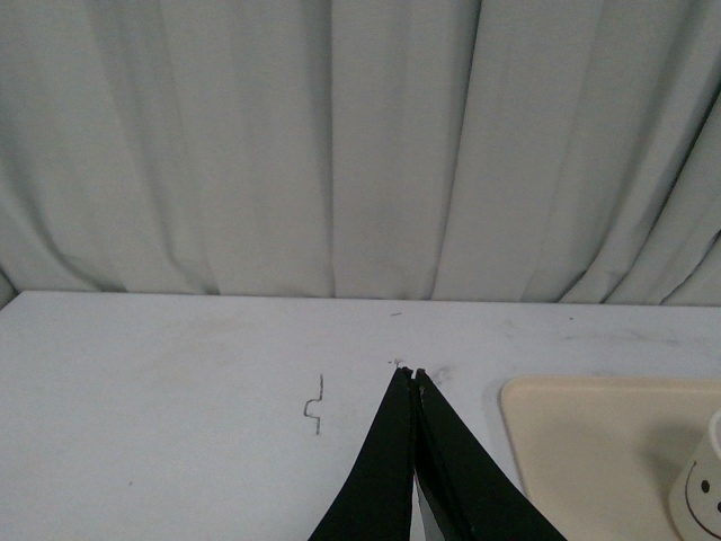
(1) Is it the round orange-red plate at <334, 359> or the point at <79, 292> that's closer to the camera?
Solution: Not in the image
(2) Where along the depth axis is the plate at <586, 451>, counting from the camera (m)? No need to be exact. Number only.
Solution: 0.38
